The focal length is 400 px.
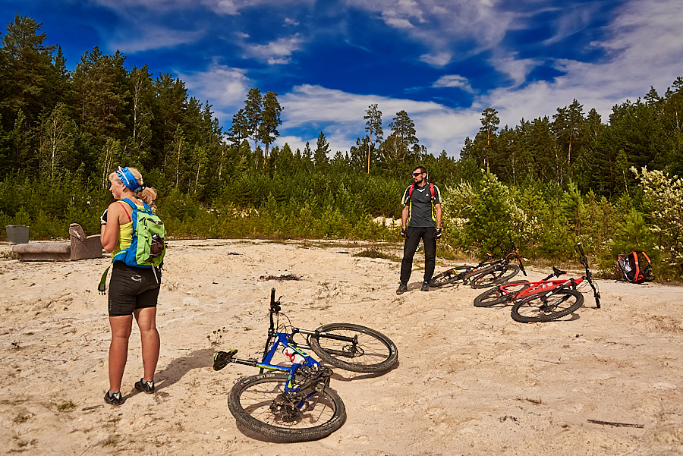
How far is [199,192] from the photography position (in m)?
39.9

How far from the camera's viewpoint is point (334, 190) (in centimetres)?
4075

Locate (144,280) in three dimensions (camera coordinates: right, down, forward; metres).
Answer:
(-1.94, 0.52, 3.90)

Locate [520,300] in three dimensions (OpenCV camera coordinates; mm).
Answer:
(2677, 1091, 5941)

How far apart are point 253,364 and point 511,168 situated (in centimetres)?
7370

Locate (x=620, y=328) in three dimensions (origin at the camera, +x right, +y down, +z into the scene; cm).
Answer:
(360, 130, 512)

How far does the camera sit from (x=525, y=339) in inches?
198

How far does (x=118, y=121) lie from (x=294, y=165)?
2208cm

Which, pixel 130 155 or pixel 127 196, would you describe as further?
pixel 130 155

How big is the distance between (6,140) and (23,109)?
8103 mm

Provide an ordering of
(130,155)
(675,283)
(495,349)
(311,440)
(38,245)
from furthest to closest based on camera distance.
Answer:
(130,155) → (38,245) → (675,283) → (495,349) → (311,440)

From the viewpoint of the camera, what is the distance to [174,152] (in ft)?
143

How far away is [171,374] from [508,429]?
3.67m

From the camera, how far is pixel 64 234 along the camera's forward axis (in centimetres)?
1894

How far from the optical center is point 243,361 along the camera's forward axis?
3838mm

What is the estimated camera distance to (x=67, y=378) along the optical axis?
14.7 feet

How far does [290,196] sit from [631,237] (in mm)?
29655

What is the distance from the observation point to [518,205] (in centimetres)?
1537

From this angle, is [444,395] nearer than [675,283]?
Yes

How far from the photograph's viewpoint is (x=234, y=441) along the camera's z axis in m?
3.18

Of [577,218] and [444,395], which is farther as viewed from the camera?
[577,218]

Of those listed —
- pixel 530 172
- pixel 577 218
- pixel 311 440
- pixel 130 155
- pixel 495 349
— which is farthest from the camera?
pixel 530 172

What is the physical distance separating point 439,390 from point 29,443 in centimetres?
348
